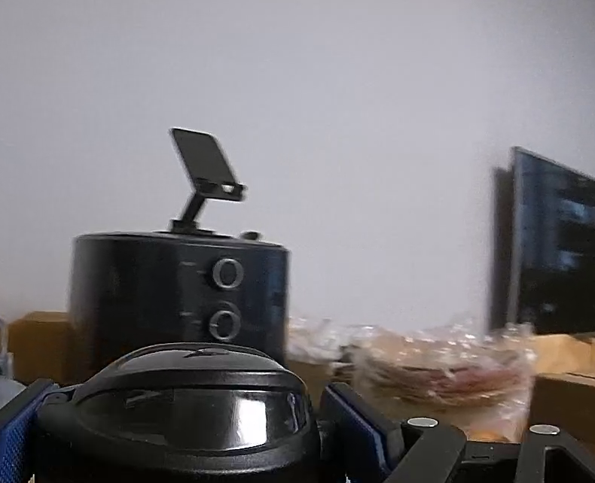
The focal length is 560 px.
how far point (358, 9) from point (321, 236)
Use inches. 22.9in
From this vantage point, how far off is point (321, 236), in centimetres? 125.0cm
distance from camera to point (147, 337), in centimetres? 57.9cm
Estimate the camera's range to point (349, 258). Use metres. 1.294m
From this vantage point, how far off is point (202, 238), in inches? 24.5in
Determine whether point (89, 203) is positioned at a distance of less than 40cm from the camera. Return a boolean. false
